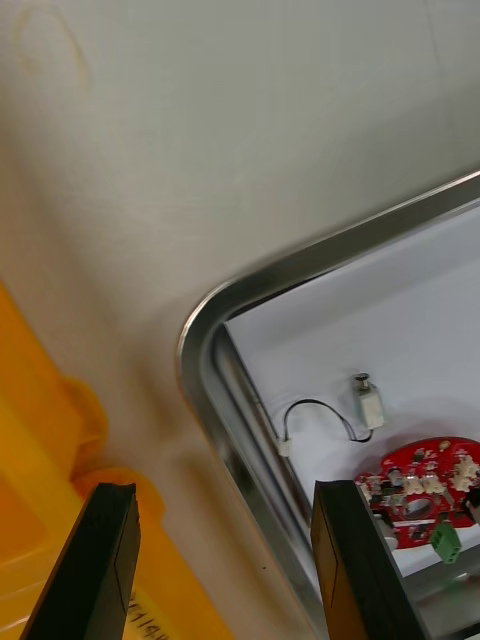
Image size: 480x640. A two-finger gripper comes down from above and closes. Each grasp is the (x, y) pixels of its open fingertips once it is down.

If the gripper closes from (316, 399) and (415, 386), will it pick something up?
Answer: Yes

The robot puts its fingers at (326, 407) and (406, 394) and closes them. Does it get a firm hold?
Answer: Yes

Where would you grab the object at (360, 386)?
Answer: [[333, 400], [398, 395]]

